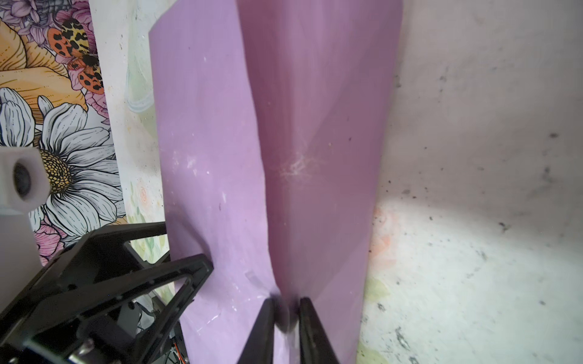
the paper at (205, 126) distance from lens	10.0 centimeters
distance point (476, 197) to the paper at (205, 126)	14.0 centimeters
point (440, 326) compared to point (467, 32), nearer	Point (467, 32)
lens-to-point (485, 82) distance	9.5 centimeters
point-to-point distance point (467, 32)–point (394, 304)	14.8 centimeters
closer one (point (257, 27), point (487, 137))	Point (257, 27)
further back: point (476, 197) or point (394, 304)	Point (394, 304)
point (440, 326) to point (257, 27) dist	17.2 centimeters
